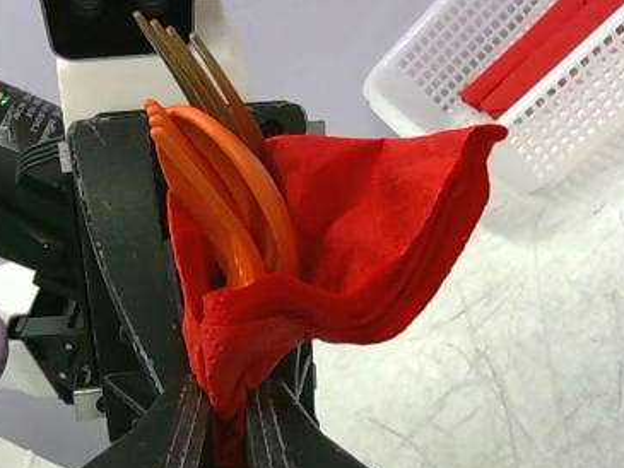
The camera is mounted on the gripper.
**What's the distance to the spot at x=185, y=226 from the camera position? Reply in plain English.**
The spot at x=185, y=226 sits 12.5 cm from the camera.

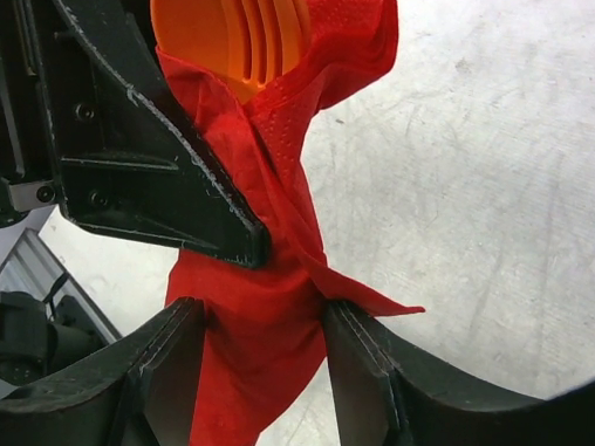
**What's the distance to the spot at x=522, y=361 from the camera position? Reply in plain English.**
The spot at x=522, y=361 sits 34.5 cm from the camera.

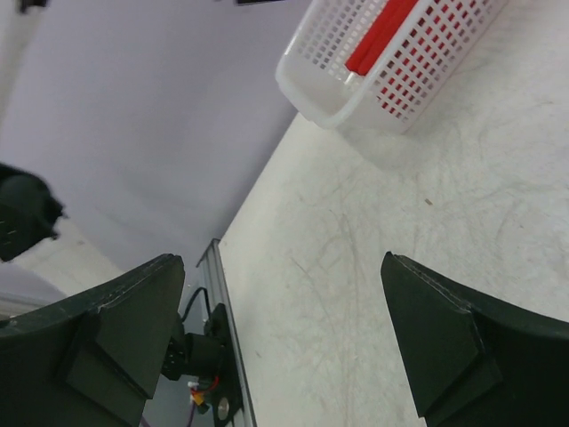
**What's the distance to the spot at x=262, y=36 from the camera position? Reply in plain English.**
The spot at x=262, y=36 sits 61.0 cm from the camera.

